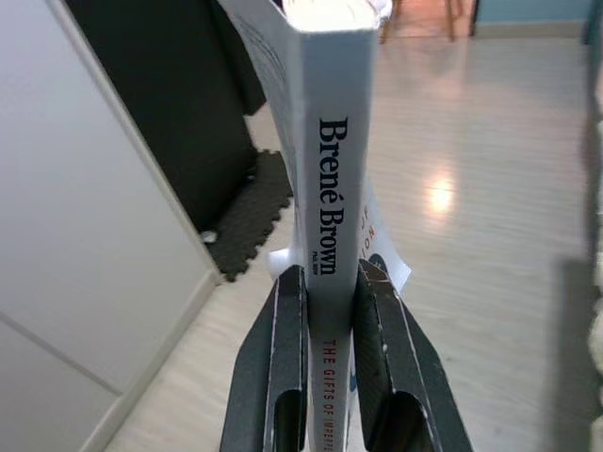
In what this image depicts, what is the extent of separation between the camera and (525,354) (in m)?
0.823

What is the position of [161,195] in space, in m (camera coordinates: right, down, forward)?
(-0.319, -0.073, 0.855)

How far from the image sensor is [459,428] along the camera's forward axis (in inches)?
2.42

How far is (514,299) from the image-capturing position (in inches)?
35.35

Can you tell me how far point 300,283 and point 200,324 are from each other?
0.986 meters

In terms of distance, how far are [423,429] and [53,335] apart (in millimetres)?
814

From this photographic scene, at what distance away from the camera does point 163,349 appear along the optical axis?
938mm

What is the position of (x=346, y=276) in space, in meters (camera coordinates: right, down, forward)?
(0.009, 0.010, 0.083)

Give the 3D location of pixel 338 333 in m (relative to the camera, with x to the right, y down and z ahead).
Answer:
(0.008, 0.026, 0.096)

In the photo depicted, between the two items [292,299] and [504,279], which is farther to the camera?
[504,279]

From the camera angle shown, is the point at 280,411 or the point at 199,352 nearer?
the point at 280,411

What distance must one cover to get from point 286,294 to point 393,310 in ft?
0.074

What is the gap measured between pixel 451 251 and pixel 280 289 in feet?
3.329

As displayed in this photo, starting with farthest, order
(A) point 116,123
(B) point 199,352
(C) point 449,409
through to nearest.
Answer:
(B) point 199,352, (A) point 116,123, (C) point 449,409

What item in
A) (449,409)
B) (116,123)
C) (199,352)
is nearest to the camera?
(449,409)

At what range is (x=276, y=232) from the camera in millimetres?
1191

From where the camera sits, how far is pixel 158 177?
0.843 m

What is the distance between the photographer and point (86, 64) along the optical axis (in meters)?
0.665

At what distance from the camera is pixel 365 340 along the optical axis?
8.2cm

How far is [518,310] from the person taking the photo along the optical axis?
881mm

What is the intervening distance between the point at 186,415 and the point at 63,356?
0.287 m

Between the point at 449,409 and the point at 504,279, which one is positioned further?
the point at 504,279
